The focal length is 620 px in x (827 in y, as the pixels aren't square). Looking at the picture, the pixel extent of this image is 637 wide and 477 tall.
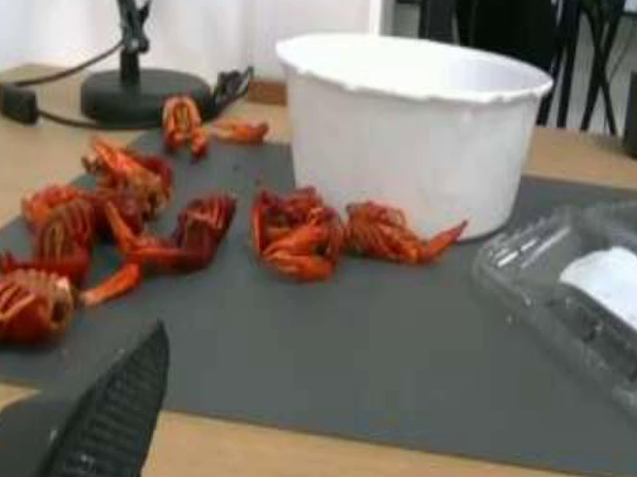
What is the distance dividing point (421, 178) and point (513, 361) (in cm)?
13.1

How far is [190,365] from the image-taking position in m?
0.318

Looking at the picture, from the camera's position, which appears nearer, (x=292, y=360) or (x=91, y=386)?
(x=91, y=386)

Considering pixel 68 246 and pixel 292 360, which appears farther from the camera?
pixel 68 246

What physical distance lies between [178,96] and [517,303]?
0.446m

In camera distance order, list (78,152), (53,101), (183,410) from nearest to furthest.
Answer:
(183,410) → (78,152) → (53,101)

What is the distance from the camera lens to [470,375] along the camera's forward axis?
32.3 centimetres

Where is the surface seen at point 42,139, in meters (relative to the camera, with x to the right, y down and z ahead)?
(-0.264, -0.071, 0.619)

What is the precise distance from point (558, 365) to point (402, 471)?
0.400 feet

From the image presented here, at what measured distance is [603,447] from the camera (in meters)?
0.278

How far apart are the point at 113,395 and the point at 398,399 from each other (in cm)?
22.0

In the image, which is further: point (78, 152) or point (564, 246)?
point (78, 152)

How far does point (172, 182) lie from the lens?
0.535 meters

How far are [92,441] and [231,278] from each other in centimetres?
30.8

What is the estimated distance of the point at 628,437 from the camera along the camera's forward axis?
28.6 cm

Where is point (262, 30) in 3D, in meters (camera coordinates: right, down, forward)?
(-0.070, -0.197, 0.802)

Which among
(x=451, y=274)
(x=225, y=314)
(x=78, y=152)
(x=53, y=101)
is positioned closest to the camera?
(x=225, y=314)

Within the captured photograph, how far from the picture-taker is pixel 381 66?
607 mm

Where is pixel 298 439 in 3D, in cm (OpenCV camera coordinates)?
(-0.8, 6.8, 27.8)

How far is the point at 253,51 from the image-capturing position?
81.8 centimetres

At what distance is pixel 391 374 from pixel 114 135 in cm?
42.5

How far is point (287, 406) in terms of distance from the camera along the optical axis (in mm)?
295

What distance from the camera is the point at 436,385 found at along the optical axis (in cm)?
31.3
